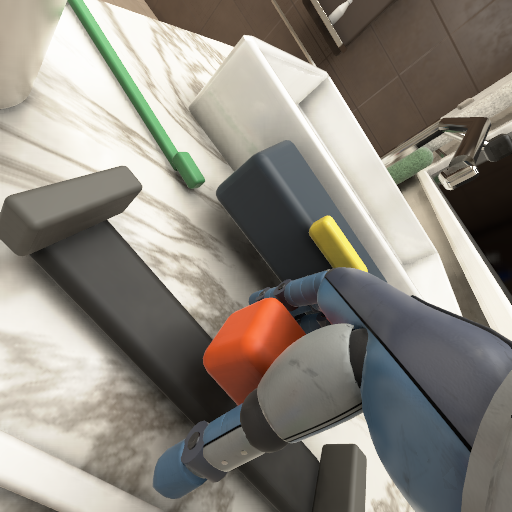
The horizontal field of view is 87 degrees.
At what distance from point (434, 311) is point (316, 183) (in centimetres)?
17.3

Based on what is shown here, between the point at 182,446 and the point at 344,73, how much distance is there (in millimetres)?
2336

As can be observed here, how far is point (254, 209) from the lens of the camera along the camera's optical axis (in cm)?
19.1

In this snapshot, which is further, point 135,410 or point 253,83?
point 253,83

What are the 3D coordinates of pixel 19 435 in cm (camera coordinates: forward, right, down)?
(10.1, -8.8, 6.7)

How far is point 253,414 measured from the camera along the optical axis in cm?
8.3

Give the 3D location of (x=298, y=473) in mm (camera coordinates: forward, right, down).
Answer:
(163, 26, 132)

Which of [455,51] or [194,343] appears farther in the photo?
[455,51]

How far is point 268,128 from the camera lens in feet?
0.860

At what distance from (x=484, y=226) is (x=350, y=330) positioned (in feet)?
2.725

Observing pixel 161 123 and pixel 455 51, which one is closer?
pixel 161 123

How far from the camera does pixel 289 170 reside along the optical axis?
19.4 centimetres

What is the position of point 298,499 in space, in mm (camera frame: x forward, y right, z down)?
(156, 25, 141)

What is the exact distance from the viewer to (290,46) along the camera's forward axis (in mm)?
1930

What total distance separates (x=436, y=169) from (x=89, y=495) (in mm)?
1519

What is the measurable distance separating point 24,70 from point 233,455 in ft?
0.645

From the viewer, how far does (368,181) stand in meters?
0.653

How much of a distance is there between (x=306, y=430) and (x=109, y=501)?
0.090 metres

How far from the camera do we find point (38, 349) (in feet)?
0.377

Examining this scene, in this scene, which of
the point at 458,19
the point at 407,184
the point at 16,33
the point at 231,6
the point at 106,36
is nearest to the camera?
the point at 16,33

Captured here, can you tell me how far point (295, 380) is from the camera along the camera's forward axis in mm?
76

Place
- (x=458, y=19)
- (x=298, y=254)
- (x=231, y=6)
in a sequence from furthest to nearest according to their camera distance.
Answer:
(x=231, y=6) → (x=458, y=19) → (x=298, y=254)

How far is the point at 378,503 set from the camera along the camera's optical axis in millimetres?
235
